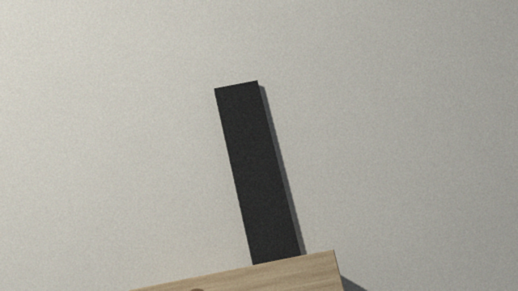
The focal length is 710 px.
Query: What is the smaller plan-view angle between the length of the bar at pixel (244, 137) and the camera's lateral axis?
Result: Approximately 78 degrees
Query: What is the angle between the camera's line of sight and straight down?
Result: Approximately 23 degrees
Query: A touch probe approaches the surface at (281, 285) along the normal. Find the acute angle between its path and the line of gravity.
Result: Approximately 0 degrees
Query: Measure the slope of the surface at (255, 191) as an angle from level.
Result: Approximately 0 degrees
